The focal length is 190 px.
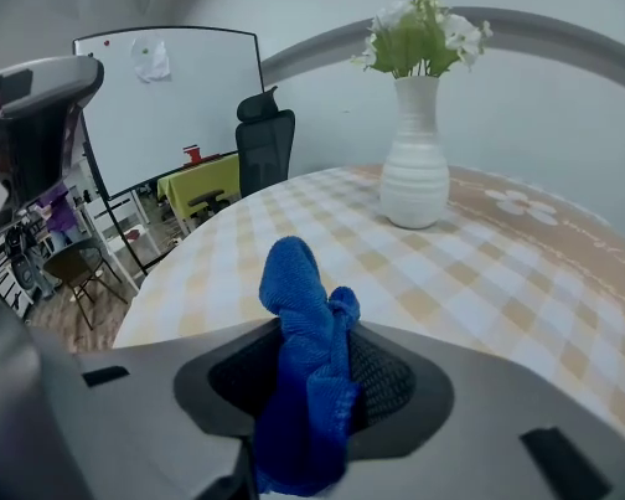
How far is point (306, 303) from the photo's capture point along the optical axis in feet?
0.30

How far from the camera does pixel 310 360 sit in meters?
0.09

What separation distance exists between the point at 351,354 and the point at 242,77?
159.9cm

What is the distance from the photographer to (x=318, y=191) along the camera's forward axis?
0.45 metres

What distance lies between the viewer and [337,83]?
955 mm

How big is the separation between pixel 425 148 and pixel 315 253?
195 millimetres

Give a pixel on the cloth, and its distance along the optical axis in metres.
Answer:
[305, 385], 0.090 metres

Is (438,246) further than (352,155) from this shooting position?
No

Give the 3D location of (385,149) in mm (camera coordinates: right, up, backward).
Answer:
(466, 638, -1040)

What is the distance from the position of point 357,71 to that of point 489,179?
3.420 feet

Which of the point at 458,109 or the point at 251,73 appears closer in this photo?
the point at 458,109

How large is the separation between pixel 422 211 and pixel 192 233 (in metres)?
0.41

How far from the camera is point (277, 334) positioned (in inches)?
3.72

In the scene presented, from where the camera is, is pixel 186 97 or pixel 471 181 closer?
pixel 471 181

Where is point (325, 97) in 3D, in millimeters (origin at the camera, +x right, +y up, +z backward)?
(86, 1072, -1063)

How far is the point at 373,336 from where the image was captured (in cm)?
8.4

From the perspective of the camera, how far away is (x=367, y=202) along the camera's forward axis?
350 mm

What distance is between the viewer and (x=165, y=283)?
0.23 meters
